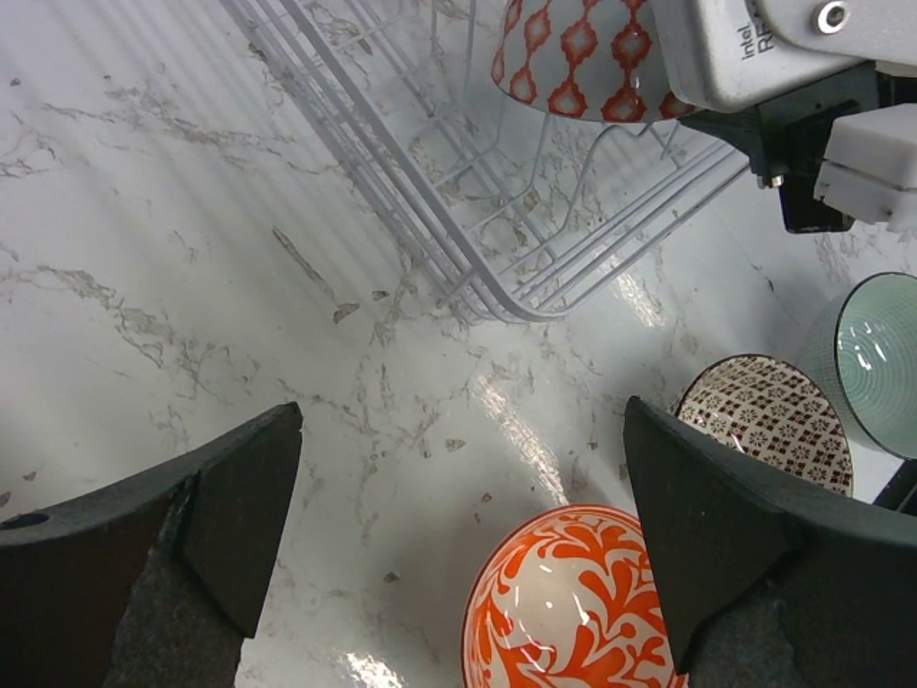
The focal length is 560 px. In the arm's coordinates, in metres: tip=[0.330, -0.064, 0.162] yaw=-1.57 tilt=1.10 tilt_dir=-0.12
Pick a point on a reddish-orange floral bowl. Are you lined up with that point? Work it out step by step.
Reddish-orange floral bowl: pixel (562, 615)
Spot straight below the gripper: (395, 438)
Gap right in the picture: about 0.087 m
Gap up in the picture: about -0.091 m
Picture right, in the arm's axes = (cos(yaw), sin(yaw)) = (cos(-1.57), sin(-1.57)) = (0.001, -1.000)
Picture up, in the arm's axes = (-sin(yaw), cos(yaw)) = (1.000, 0.001)
Move = gap right * picture right + gap up * picture up = 0.087 * (0.001, -1.000) + (-0.091) * (1.000, 0.001) = (-0.091, -0.087) m
Target = tip + move = (0.330, -0.064) + (-0.091, -0.087) = (0.239, -0.151) m
Length of the move = sqrt((-0.091)^2 + (-0.087)^2) = 0.126 m
Lined up (within 0.02 m)? 0.126 >= 0.02, so no
